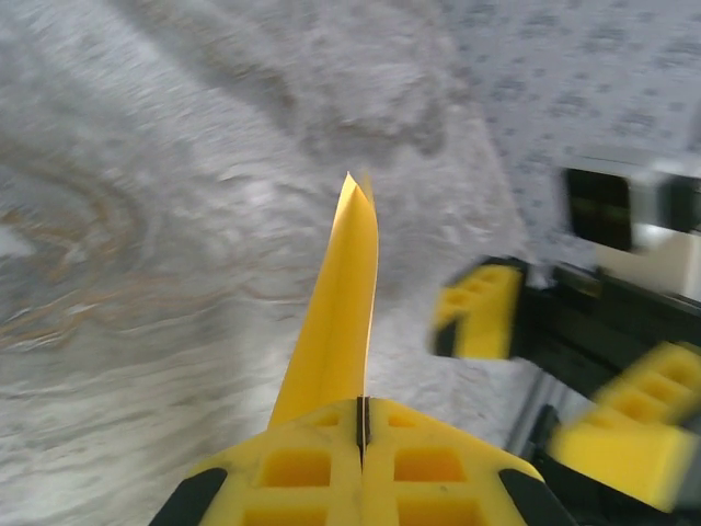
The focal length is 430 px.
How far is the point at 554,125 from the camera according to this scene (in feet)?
2.001

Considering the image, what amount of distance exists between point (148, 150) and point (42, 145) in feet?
0.148

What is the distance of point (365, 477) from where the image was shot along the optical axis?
0.196 feet

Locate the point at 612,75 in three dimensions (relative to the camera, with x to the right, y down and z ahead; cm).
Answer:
(33.6, -24.6, 55.5)

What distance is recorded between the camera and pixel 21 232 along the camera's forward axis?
162 millimetres

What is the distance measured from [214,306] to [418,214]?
23.3 cm

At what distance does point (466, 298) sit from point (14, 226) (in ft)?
0.677

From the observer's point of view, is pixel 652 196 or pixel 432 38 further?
pixel 432 38

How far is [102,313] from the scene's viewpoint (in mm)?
176

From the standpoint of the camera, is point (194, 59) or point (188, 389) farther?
point (194, 59)

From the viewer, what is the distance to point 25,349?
0.505 ft

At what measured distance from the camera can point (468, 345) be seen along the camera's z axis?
0.774 ft

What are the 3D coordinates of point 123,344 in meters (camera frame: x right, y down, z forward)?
(-0.098, 0.034, 0.179)

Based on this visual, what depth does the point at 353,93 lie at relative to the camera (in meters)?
0.365

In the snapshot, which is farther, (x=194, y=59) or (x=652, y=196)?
(x=194, y=59)

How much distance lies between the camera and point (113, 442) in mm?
167

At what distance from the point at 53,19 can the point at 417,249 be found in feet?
0.937
